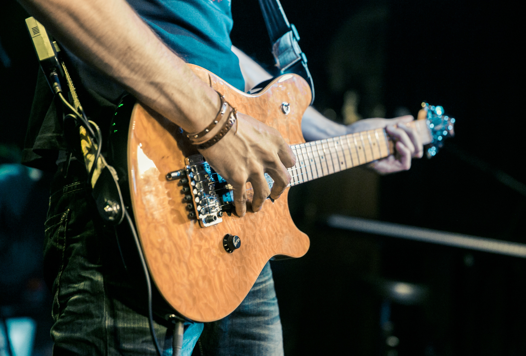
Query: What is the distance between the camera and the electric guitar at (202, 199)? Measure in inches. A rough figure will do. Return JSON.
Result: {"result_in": 20}
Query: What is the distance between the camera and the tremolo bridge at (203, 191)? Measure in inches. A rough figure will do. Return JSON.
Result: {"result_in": 21}
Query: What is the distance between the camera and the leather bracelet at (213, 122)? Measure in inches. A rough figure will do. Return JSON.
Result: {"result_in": 19}
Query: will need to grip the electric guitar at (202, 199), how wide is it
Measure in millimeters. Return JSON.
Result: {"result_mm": 295}
